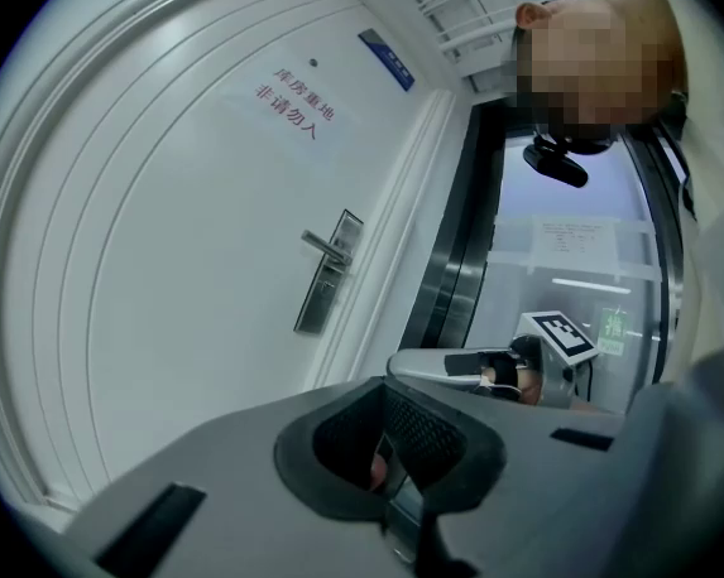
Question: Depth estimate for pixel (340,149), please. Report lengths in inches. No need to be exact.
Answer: 17 inches

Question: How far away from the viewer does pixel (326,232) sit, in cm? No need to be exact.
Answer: 47 centimetres

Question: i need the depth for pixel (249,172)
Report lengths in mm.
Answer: 333 millimetres

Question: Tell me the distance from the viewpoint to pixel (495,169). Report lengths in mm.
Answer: 748 millimetres

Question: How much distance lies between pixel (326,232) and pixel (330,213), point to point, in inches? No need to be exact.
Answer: 2 inches

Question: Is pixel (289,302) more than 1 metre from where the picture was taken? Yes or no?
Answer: no

